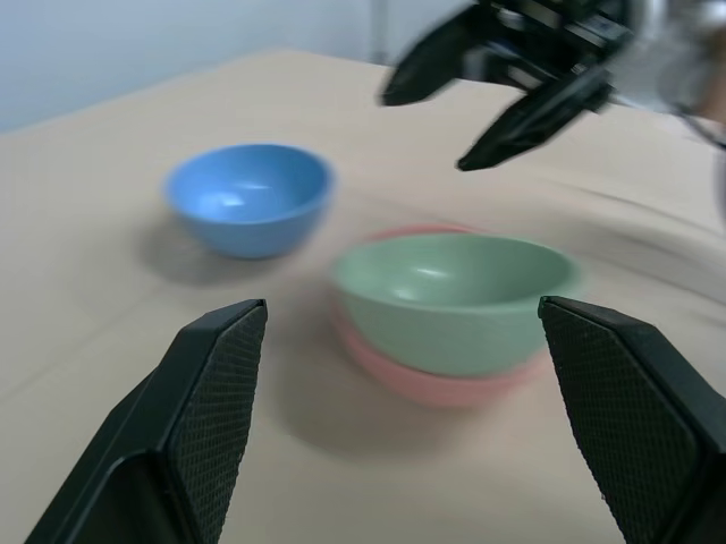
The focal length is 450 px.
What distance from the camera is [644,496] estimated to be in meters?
0.065

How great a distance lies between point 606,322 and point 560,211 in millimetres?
369

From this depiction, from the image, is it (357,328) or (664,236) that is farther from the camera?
(664,236)

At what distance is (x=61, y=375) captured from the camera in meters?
0.266

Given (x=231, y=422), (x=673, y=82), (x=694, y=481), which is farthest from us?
(x=673, y=82)

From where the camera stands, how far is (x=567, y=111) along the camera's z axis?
0.672ft

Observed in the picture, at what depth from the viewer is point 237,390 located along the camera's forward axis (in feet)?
0.268

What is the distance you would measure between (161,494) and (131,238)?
1.187 ft

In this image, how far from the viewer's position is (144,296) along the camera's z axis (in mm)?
319

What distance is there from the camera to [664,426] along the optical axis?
0.061 m

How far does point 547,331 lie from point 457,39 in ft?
0.618

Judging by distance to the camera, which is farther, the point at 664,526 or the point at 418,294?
the point at 418,294

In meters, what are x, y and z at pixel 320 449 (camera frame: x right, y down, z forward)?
(-0.022, 0.090, 0.228)

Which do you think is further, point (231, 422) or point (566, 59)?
point (566, 59)

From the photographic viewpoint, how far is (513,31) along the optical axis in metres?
0.223

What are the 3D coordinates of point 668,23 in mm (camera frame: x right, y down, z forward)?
(171, -141, 248)

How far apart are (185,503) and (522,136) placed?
0.642 ft

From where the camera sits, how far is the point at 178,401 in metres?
0.061

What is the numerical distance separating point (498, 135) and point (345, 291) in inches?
4.06

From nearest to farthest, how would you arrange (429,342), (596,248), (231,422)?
1. (231,422)
2. (429,342)
3. (596,248)

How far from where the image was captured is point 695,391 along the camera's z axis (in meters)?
0.062

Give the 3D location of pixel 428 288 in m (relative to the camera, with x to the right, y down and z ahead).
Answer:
(0.040, 0.009, 0.277)

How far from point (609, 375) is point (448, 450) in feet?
0.556
